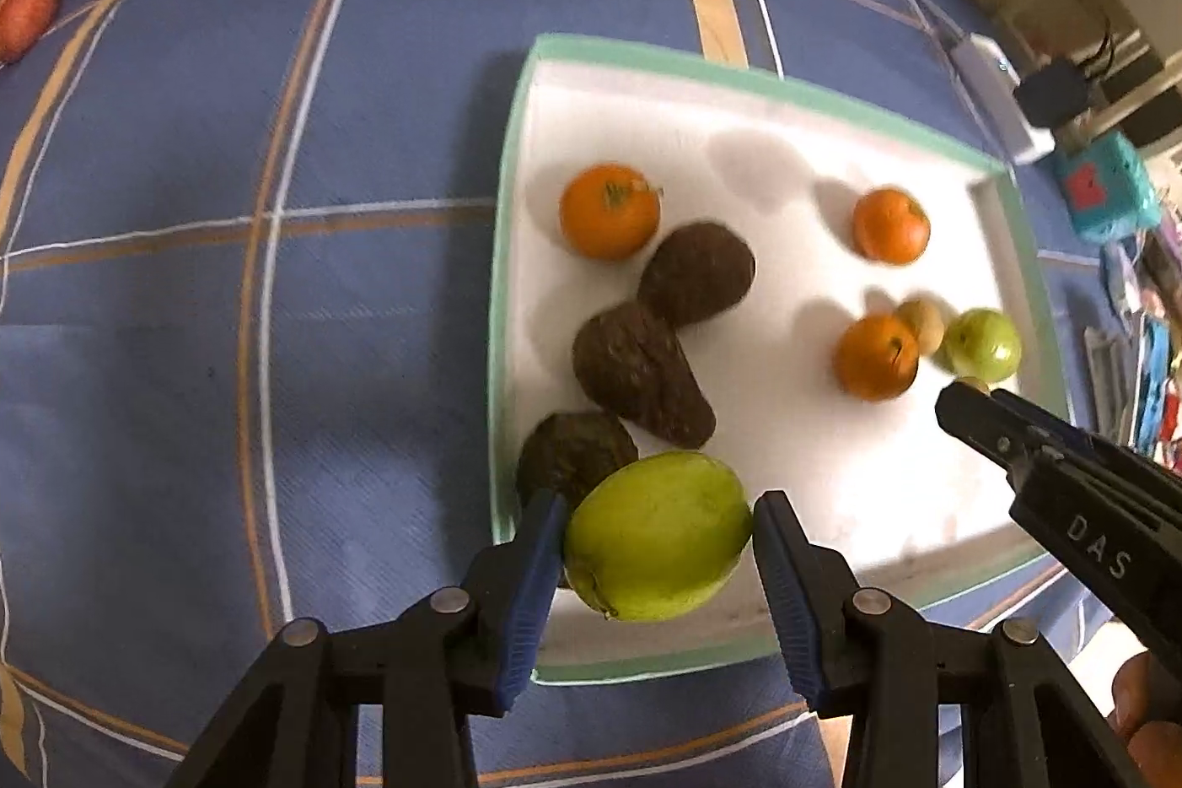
**Question:** Rebuilding this photo as paper cutout layers, should the green fruit @ (656, 538) be placed in front of the orange @ (609, 207)? Format: JSON
**Answer:** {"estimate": "yes"}

**Question:** Suppose one were moved onto the camera's line of sight to the other, both keeping their distances. Which of the green fruit @ (656, 538) or the orange @ (609, 207) would be blocked? Format: JSON
**Answer:** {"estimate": "the orange"}

**Question:** Which should a helper touch first if told to work through the objects from left to right in this photo, the green fruit @ (656, 538) or the small tan round fruit @ (919, 314)? Format: JSON
**Answer:** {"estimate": "the green fruit"}

**Question:** A pointer held at the small tan round fruit @ (919, 314) should indicate the green fruit @ (656, 538). Which way in the image does it aim horizontally, left or right? Format: JSON
**Answer:** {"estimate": "left"}

